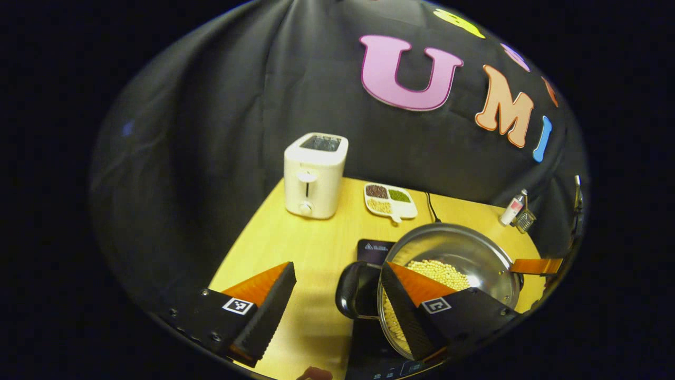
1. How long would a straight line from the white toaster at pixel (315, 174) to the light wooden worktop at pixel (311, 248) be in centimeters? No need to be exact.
15
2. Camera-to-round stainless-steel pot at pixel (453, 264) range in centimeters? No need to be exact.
22
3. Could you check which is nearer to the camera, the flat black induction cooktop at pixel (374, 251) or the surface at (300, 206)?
flat black induction cooktop at pixel (374, 251)
